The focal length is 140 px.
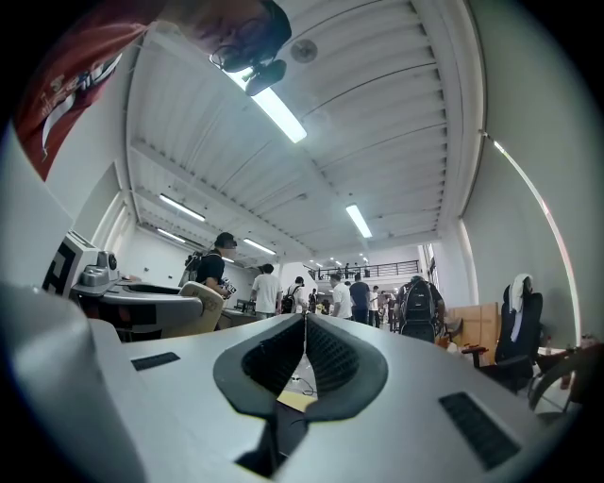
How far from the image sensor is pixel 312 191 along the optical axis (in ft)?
8.74

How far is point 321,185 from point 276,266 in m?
3.93

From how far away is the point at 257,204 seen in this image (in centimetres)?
321.8

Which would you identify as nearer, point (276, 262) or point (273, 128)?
point (273, 128)

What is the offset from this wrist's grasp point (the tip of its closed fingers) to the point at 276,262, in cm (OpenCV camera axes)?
(-115.2, 78.9, 532.9)

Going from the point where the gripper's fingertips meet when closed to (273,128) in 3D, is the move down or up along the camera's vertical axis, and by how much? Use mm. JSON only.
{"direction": "up", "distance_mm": 1591}

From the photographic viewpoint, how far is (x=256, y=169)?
90.88 inches

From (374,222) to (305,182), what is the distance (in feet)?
6.48

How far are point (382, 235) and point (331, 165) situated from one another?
2.67 m

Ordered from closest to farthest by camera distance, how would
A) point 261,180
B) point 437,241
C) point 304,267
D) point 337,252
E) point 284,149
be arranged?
point 284,149 < point 261,180 < point 437,241 < point 337,252 < point 304,267

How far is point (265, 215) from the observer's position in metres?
3.63

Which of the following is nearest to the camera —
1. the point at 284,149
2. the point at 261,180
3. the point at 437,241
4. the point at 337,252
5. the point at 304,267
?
the point at 284,149

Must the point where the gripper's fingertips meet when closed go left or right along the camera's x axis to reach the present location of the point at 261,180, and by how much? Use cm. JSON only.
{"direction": "left", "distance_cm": 83.5}

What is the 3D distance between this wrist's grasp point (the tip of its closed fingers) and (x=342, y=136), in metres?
2.19

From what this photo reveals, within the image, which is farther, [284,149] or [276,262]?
[276,262]

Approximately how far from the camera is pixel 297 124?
1215 mm

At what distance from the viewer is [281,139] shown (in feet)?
5.51

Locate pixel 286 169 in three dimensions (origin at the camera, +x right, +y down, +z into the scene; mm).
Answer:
(-330, -1228, 2262)

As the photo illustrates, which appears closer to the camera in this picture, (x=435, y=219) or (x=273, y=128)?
(x=273, y=128)

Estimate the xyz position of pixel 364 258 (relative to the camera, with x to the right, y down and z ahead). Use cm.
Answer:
(226.5, 64.8, 521.4)

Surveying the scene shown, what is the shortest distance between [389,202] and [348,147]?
4.854 ft

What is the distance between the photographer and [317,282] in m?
5.09

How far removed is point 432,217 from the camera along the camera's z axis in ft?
8.89

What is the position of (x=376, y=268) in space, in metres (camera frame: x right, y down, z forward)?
(2.772, 1.075, 5.231)

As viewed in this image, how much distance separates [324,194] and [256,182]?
1350 mm

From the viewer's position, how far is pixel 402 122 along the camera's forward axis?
127.3cm

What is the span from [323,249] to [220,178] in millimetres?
3892
